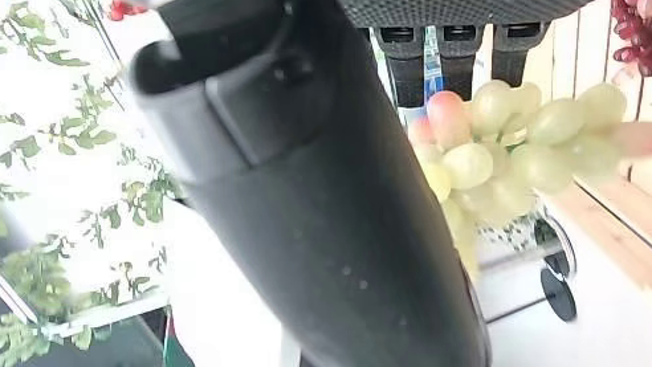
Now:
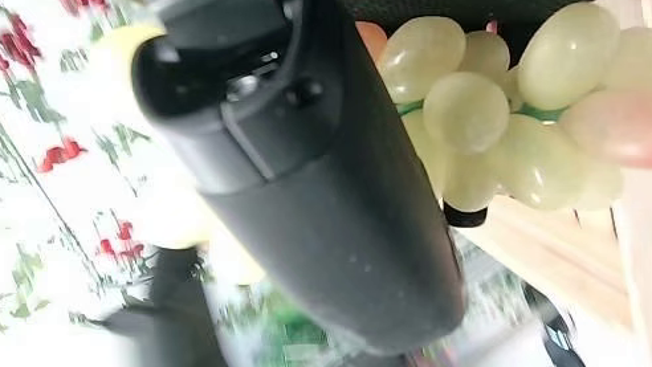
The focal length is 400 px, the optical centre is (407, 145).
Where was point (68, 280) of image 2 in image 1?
[129, 124]
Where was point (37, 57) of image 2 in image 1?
out of view
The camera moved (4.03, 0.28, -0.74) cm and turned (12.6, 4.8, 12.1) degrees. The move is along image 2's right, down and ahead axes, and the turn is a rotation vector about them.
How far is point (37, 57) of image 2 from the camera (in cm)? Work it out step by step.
In image 1: out of view, so can't triangulate
Depth ≈ 96.3 cm
